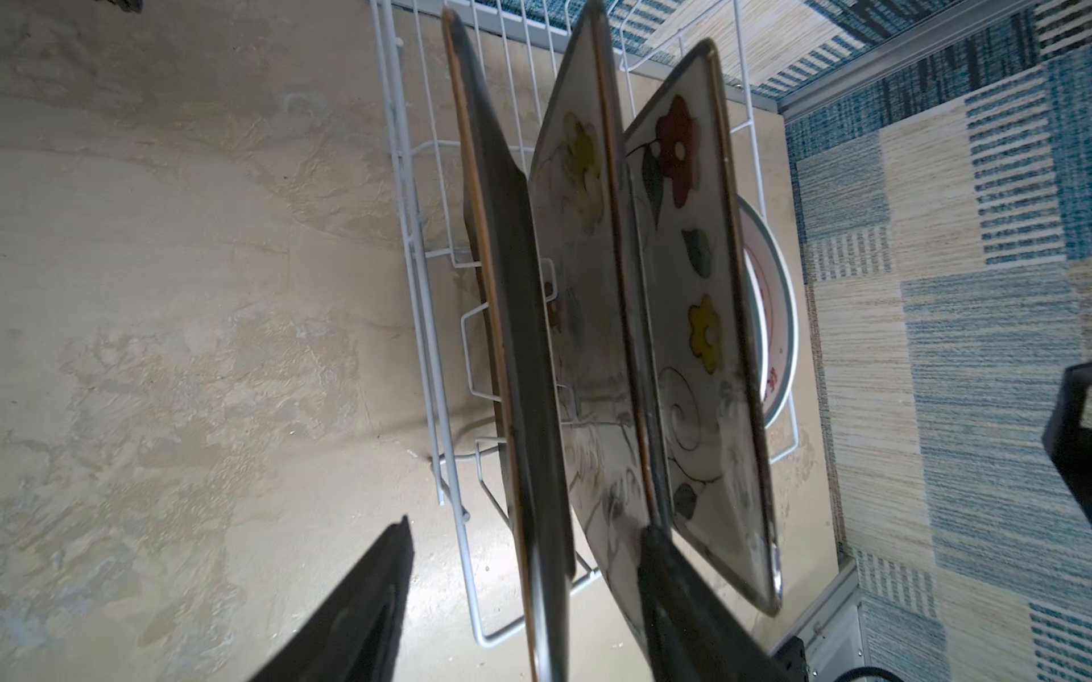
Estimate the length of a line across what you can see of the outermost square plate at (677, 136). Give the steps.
Physical size ≈ 21.1 cm
Edge pixels: (670, 74), (736, 588)
Size in the image = √((736 - 670)² + (588 - 74)²) = 518 px
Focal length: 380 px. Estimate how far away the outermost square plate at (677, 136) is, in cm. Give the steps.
Depth = focal length · physical size / size in the image = 380 · 21.1 / 518 = 15.5 cm
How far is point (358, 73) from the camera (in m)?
0.286
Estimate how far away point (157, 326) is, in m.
0.217
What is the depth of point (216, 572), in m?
0.224
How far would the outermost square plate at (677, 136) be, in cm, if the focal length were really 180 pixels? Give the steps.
Depth = focal length · physical size / size in the image = 180 · 21.1 / 518 = 7.3 cm
